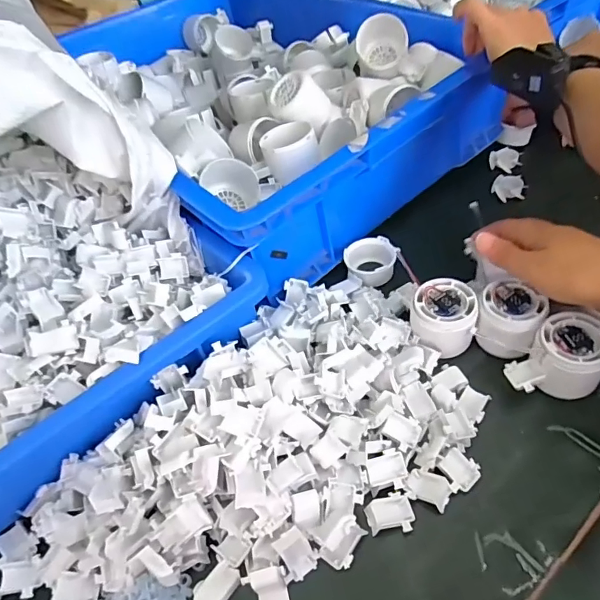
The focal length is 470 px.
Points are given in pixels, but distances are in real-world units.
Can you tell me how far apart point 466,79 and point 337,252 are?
0.695ft

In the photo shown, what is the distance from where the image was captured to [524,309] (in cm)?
39.2

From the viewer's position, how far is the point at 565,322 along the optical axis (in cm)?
37.3

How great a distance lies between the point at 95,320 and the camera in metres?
0.43

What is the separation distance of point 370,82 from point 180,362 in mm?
386

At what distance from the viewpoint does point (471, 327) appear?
39.7 centimetres

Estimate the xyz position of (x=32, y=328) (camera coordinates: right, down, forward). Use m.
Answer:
(-0.225, 0.026, 0.423)

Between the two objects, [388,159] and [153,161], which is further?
[388,159]

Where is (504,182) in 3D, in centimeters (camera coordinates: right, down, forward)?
(24.7, -14.0, 56.6)

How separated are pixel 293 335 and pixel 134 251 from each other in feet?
0.59

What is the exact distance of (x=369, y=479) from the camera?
34.3cm

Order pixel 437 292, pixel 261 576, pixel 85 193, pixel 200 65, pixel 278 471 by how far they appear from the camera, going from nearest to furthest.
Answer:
pixel 261 576 < pixel 278 471 < pixel 437 292 < pixel 85 193 < pixel 200 65

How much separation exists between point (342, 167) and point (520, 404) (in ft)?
0.86

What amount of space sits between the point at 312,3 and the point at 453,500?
76.1cm

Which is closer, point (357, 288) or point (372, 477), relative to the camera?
point (372, 477)

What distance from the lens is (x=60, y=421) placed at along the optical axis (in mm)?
354

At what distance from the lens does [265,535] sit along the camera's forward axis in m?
0.32

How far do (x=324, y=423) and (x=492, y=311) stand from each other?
17.3 cm

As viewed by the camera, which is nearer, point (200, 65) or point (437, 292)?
point (437, 292)

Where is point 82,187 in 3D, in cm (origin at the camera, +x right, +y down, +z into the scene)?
(-20.0, -10.2, 47.7)

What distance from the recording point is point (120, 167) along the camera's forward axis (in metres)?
0.42

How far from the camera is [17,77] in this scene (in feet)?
1.09

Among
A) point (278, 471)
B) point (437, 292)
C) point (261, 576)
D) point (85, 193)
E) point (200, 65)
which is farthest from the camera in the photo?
point (200, 65)
